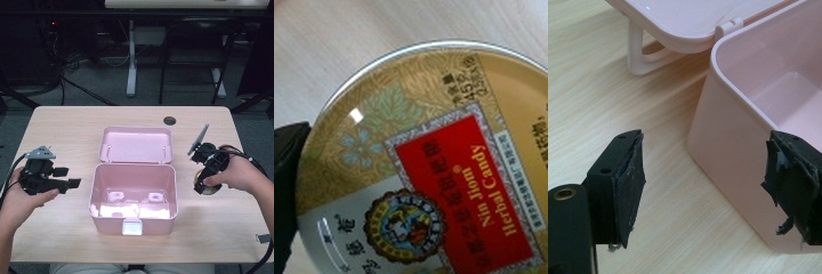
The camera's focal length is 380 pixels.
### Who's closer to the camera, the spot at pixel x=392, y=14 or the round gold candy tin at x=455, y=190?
the round gold candy tin at x=455, y=190

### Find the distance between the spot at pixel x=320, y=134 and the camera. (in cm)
7.1 centimeters

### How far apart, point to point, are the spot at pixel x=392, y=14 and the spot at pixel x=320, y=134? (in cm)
13.8 centimeters

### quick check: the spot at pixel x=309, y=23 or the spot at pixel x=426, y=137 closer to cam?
the spot at pixel x=426, y=137

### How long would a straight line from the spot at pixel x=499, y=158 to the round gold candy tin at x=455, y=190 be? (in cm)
1.0 centimeters

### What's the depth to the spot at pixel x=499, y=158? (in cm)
7.0 centimeters

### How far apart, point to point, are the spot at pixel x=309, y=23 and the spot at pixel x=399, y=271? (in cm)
15.4 centimeters

